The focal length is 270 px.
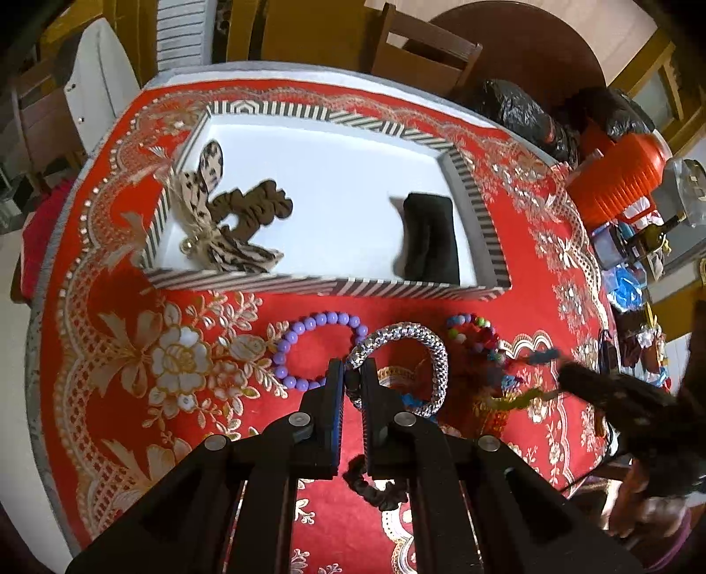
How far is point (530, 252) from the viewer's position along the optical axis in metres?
0.349

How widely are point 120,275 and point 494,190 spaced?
1.662 ft

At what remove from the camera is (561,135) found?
699 millimetres

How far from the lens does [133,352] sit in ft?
0.504

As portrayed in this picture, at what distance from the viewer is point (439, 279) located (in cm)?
23.5

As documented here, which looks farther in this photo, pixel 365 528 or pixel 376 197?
pixel 376 197

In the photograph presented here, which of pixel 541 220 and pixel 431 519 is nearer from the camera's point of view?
pixel 431 519

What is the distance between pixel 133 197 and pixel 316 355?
24.3 cm

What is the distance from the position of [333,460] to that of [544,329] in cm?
34.9

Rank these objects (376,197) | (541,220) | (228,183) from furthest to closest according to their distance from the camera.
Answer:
(541,220)
(376,197)
(228,183)

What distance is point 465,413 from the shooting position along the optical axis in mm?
204

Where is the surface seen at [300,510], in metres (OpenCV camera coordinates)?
(-0.039, 0.157, 0.151)

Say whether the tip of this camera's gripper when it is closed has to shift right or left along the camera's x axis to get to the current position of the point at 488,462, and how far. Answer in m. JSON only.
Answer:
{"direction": "right", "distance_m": 0.037}

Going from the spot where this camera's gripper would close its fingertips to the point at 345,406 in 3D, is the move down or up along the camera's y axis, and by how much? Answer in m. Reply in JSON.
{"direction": "down", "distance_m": 0.049}

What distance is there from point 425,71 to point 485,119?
352mm

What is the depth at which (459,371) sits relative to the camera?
8.56 inches

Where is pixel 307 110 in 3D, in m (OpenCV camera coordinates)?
(-0.055, -0.221, 0.265)

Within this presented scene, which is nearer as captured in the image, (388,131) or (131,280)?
(131,280)

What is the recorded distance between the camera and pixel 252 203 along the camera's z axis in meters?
0.215

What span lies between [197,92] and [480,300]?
0.496 m

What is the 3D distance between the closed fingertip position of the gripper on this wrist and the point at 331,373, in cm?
2.5

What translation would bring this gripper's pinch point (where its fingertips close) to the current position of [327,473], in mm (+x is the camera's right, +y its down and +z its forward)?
(-7, 16, -65)

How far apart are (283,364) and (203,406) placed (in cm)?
6.9

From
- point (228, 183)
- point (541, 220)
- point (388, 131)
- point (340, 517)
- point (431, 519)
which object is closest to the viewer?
point (431, 519)

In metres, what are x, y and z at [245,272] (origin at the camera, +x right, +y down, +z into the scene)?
(-0.077, -0.017, 0.181)

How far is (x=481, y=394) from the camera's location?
0.661 ft

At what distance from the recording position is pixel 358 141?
30.8 cm
